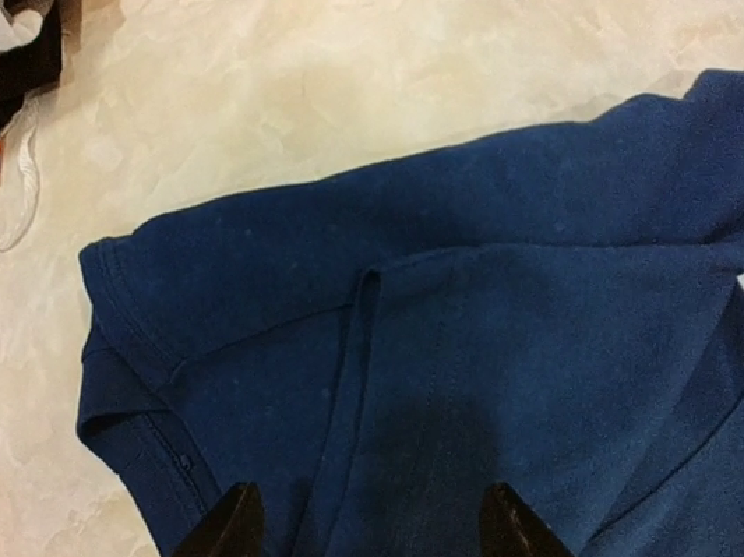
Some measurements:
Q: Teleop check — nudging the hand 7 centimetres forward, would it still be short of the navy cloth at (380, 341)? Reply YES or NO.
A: NO
